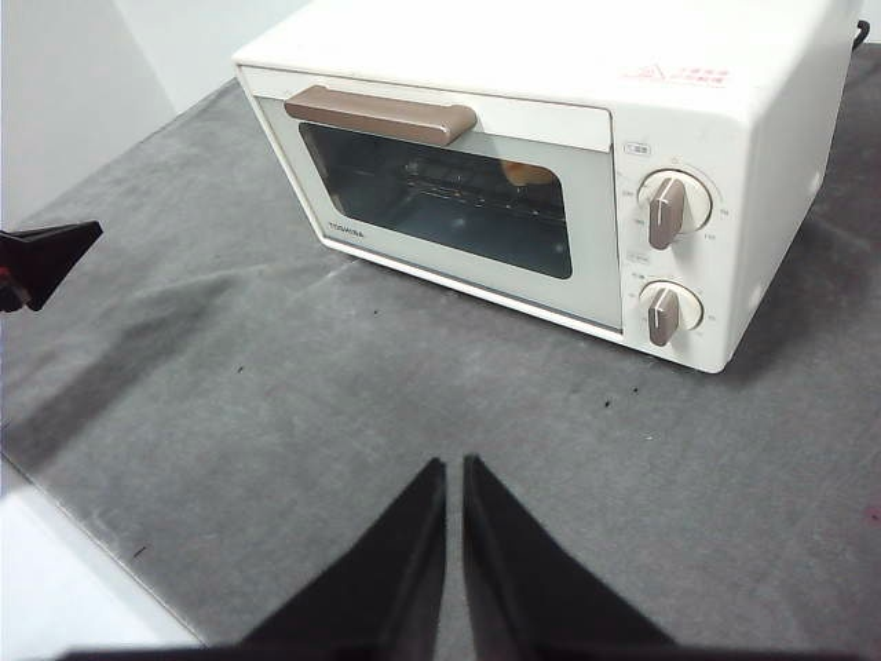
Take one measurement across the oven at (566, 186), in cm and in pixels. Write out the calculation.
Real size: about 40.8 cm
Edge pixels: (292, 186), (819, 186)
Size in pixels = 819 - 292 = 527 px
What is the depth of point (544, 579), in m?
0.078
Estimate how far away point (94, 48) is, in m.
1.382
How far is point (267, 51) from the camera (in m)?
0.433
